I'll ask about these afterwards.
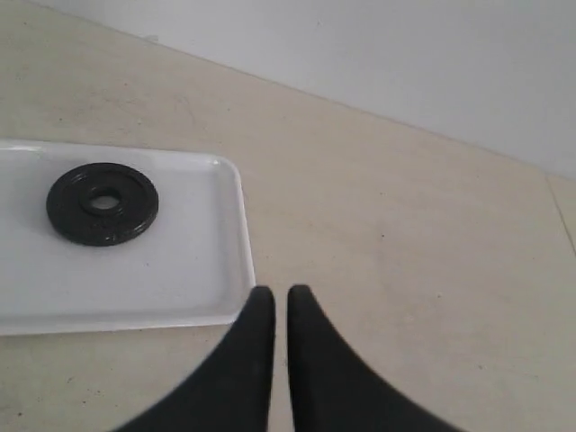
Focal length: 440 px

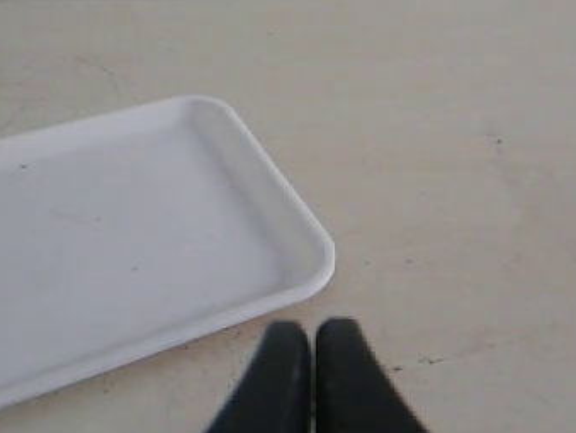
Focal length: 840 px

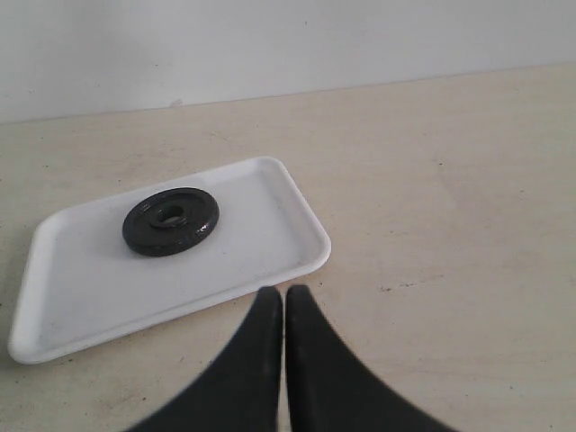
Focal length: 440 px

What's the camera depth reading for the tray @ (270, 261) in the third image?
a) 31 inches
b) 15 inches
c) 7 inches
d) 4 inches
b)
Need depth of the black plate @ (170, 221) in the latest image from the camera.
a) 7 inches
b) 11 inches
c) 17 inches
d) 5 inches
c)
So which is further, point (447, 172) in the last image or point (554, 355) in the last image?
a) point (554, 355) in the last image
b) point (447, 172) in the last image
b)
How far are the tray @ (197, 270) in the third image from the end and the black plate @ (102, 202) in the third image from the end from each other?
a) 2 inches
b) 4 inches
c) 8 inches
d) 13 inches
b)
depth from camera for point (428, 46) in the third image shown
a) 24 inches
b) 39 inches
a)
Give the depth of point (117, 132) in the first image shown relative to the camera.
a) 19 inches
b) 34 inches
a)
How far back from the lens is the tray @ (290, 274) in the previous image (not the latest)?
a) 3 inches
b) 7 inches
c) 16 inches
c)
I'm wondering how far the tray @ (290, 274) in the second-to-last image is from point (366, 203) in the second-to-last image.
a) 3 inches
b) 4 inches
a)
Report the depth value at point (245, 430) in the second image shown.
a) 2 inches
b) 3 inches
b)
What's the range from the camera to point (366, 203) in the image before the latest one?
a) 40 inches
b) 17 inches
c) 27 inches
b)
